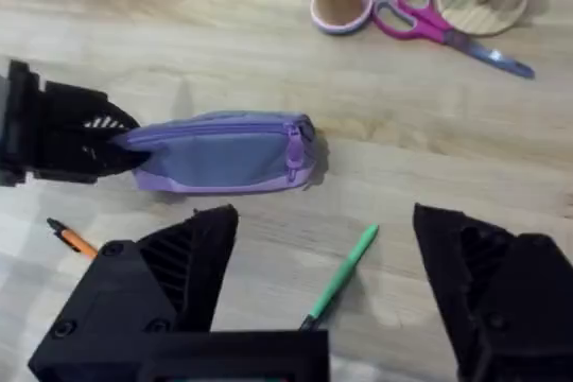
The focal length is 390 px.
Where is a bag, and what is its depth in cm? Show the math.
Position in the image: (223, 152)
Edges: (150, 152), (314, 152)
Span in the image = 314 - 150 = 164 px
True span ≈ 16.5 cm
Depth = focal length × true span / span in the image = 390 × 16.5 / 164 = 39.2 cm
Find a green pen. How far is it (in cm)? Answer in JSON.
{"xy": [341, 277], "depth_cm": 38.7}
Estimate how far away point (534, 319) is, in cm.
10.8
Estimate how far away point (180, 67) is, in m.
0.525
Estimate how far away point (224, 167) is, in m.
0.390
